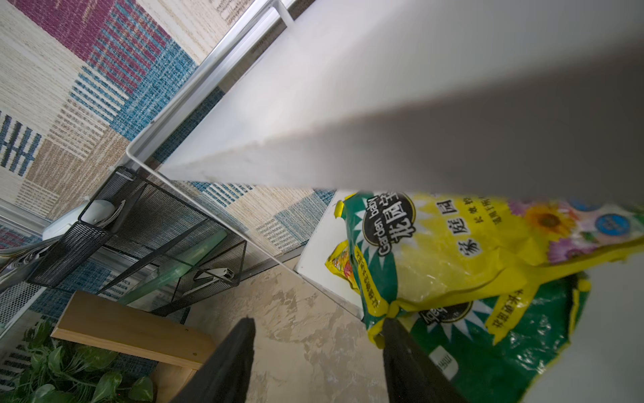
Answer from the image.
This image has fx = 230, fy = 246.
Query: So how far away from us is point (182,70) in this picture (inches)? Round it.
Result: Approx. 14 inches.
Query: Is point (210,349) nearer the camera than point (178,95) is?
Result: No.
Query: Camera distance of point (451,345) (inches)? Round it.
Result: Approx. 5 inches.
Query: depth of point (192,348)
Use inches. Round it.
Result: Approx. 20 inches.
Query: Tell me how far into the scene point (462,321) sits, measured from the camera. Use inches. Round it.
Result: Approx. 5 inches.
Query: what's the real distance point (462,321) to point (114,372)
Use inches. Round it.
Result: Approx. 22 inches.
